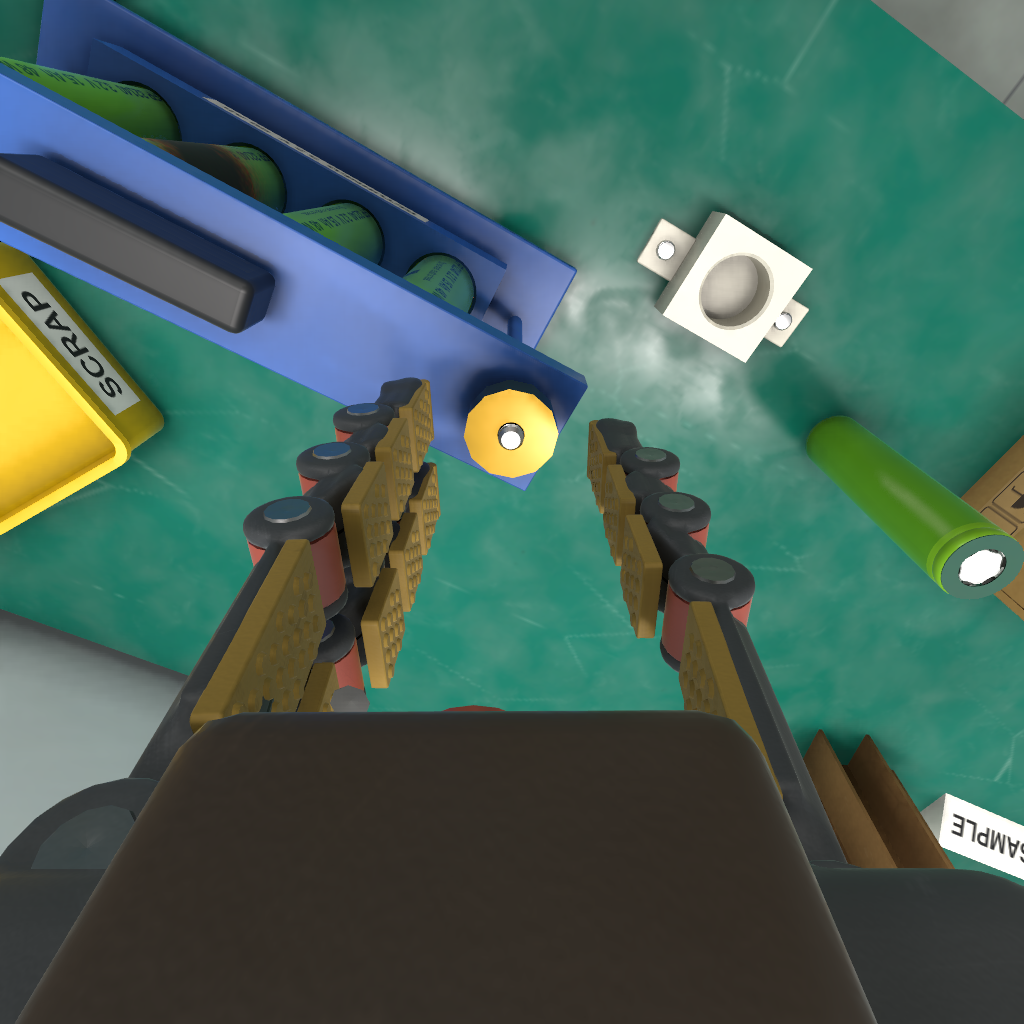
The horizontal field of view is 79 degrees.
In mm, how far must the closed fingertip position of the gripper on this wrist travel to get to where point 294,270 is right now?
92

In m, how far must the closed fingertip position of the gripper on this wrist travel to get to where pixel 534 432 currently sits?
0.03

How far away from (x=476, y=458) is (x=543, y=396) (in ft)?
0.10

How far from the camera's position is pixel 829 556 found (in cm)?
42.1

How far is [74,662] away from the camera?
46.1cm

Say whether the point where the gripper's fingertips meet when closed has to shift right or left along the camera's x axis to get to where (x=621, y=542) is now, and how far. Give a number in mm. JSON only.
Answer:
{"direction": "right", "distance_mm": 26}

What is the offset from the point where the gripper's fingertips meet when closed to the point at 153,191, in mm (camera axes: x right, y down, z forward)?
(-102, -82, 7)

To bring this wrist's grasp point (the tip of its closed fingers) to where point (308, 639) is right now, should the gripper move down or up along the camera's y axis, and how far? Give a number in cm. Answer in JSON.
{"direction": "down", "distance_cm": 2.9}

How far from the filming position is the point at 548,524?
1.351 ft

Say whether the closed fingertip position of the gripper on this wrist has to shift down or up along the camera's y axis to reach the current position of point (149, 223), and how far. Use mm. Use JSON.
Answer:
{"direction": "up", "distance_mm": 69}

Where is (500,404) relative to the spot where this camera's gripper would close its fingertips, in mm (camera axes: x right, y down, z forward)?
(-3, -24, 21)

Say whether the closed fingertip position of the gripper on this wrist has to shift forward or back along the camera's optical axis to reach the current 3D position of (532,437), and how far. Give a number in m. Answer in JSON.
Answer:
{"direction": "forward", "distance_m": 0.026}

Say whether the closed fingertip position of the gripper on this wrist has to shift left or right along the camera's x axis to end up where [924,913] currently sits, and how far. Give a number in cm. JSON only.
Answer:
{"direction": "right", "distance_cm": 3.0}

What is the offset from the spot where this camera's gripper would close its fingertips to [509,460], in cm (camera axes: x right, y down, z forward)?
(0.0, -0.7, 3.0)

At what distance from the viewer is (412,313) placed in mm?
191

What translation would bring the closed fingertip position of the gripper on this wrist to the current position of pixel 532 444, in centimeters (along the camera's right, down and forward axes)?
(0.7, -1.2, 2.8)

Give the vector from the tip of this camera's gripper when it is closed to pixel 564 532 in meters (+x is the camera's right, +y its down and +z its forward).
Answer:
(0.036, 0.023, 0.246)

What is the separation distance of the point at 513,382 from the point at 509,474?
3.0 centimetres

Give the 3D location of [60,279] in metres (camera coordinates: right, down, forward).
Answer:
(-0.250, -0.129, 0.340)

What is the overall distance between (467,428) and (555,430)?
0.03 meters
